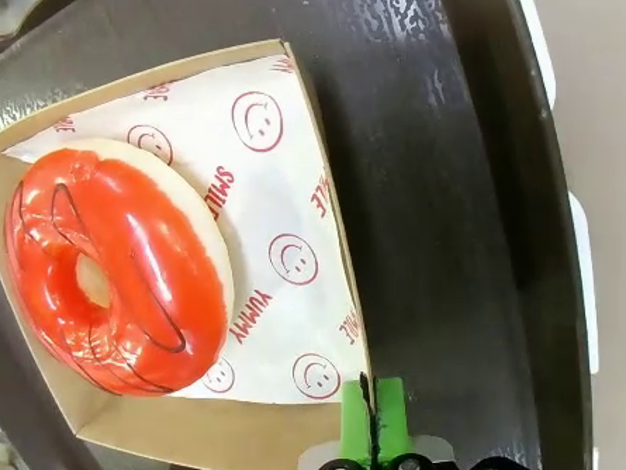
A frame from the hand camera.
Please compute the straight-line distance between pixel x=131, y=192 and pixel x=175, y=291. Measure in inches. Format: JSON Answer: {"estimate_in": 1.3}
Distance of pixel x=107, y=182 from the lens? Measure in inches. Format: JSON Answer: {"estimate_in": 5.8}
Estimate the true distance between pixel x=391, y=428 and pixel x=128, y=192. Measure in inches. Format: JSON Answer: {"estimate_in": 3.9}
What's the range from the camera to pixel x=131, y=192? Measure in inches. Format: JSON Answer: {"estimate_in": 5.7}
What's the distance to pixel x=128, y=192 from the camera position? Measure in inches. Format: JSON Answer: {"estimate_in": 5.7}
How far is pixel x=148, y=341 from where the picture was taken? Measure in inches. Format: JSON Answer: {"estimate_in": 6.0}
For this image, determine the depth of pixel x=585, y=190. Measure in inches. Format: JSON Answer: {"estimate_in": 14.1}
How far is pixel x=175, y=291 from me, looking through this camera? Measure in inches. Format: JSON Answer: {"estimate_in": 5.7}
